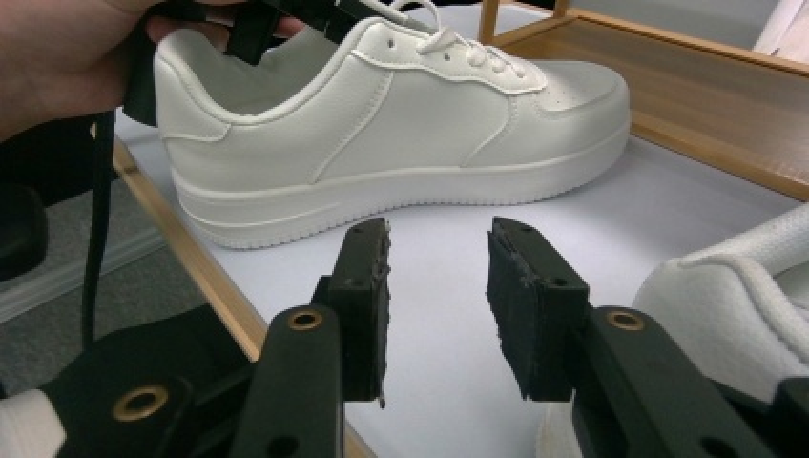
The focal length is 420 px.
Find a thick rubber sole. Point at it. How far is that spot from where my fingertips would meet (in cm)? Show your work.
Where the fingertips would meet: at (436, 252), depth ≈ 11.2 cm
Thick rubber sole: at (382, 195), depth ≈ 23.8 cm
Ahead = object depth - fingertip depth = 23.8 - 11.2 = 12.6 cm
Right of the fingertips ≈ -2.1 cm
Down from the fingertips ≈ -2.5 cm
Distance = sqrt(ahead^2 + right^2 + down^2) = sqrt(12.6^2 + (-2.1)^2 + (-2.5)^2) = 13.0 cm
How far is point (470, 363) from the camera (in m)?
0.18
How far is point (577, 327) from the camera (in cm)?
7.5
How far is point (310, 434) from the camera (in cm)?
4.9
